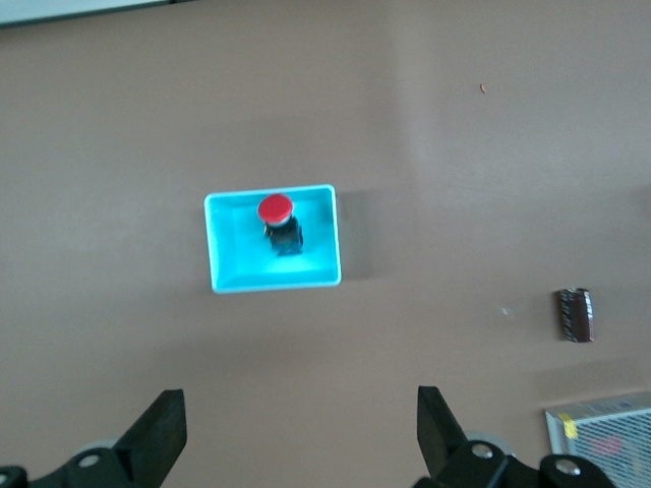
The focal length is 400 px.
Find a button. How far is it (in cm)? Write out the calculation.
Location: (277, 208)
Endpoints: (263, 221), (287, 197)
Size in pixels = √((287 − 263)² + (221 − 197)²) = 34 px
Physical size ≈ 3.6 cm
Depth = focal length × physical size ÷ size in pixels = 400 × 3.6 ÷ 34 = 42.4 cm
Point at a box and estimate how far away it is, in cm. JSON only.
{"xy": [320, 255], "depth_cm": 49.6}
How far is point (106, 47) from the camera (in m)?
0.497
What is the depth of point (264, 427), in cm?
51.3
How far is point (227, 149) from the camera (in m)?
0.496
